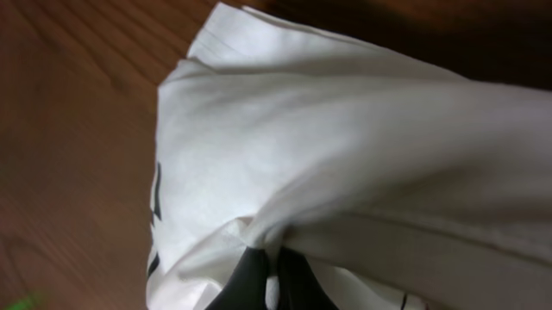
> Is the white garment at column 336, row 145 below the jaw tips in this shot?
no
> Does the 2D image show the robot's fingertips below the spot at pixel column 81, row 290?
no
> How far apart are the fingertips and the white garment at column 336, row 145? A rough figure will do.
5 centimeters
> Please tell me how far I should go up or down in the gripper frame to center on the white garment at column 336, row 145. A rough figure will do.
up: 3 centimeters
